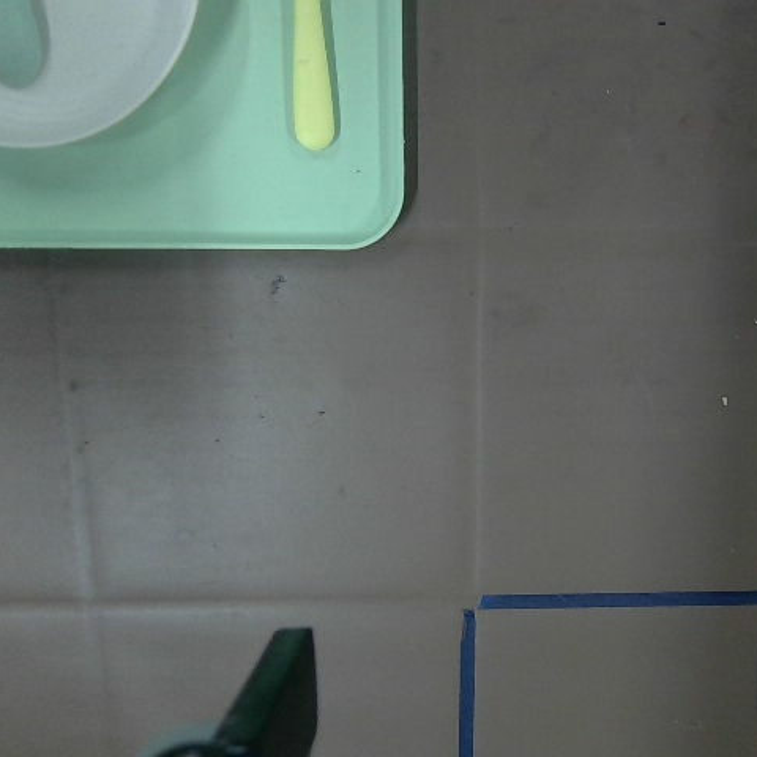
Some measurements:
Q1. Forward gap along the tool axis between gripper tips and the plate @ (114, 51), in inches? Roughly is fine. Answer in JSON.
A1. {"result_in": 11}

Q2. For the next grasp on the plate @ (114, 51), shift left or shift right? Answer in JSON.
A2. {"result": "left"}

